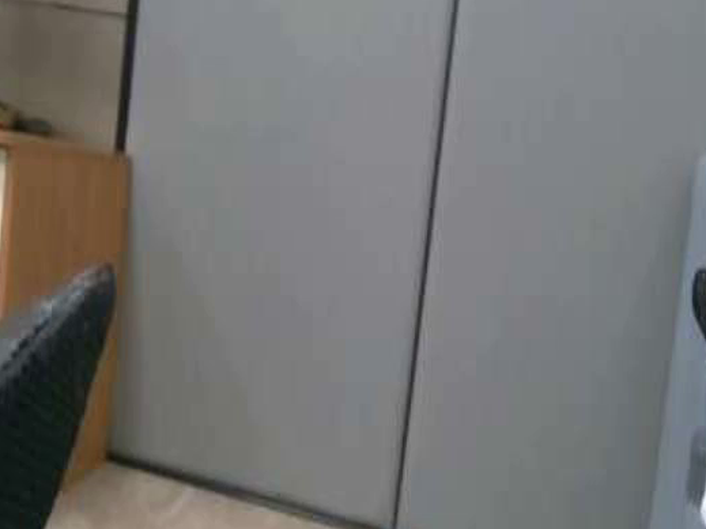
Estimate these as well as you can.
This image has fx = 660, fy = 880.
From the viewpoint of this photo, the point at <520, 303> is 1.095m away.
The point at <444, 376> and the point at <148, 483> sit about 0.548m from each other.
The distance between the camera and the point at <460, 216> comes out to 1.102m.
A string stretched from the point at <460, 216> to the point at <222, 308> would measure 0.437m.
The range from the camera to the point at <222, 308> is 1.200m.
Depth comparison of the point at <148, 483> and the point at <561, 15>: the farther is the point at <148, 483>.
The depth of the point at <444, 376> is 1.132m.
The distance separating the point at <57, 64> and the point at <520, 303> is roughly 0.884m.
